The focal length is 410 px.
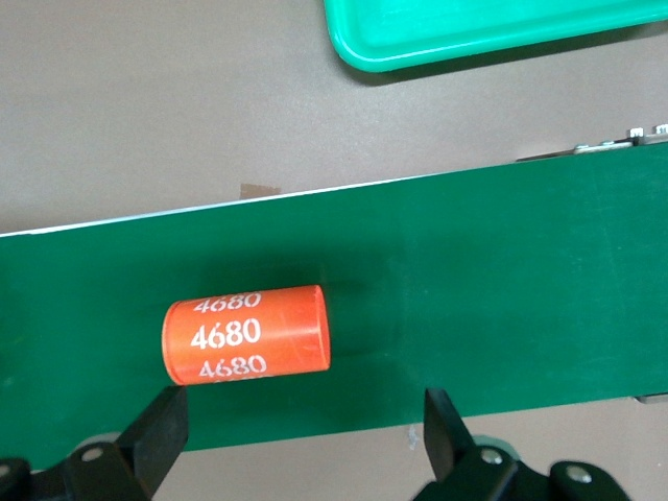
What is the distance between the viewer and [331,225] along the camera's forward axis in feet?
0.744

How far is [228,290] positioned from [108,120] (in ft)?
0.535

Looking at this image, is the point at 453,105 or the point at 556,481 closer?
the point at 556,481

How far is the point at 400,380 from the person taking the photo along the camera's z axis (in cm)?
24.1

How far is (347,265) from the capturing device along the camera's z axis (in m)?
0.230

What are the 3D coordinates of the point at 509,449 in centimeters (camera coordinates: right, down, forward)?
(14.2, 16.2, 32.8)

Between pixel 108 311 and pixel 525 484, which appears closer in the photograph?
pixel 525 484

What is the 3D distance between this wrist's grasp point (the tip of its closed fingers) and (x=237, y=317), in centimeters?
5.1

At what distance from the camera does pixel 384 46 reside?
27.1 centimetres

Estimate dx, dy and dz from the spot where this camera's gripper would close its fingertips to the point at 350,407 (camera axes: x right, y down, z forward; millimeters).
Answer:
(19, 34, 80)

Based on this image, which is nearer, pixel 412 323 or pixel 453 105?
pixel 412 323

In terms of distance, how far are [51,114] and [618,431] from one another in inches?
19.64

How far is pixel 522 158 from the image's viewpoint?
0.950 ft

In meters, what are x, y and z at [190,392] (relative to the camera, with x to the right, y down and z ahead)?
(-0.088, 0.085, 0.243)

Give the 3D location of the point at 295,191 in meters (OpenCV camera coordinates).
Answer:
(-0.030, -0.044, 0.294)

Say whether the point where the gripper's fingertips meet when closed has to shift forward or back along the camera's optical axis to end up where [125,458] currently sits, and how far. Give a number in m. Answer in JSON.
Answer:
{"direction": "back", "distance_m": 0.052}

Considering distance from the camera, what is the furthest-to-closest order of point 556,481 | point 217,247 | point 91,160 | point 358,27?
point 91,160, point 358,27, point 217,247, point 556,481

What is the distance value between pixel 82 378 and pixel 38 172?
0.158 metres

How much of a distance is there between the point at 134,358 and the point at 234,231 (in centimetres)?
10.0

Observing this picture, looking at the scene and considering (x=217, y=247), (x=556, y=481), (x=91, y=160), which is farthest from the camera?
(x=91, y=160)

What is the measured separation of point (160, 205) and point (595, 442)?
0.392m

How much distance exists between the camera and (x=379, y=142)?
0.945 feet

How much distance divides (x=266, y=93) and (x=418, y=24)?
114mm

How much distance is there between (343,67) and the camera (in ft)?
0.917

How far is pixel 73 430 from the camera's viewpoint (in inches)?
9.76

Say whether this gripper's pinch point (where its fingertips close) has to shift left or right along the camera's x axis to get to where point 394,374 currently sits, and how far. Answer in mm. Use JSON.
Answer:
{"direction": "right", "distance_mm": 45}

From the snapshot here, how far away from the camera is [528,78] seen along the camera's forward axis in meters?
0.280
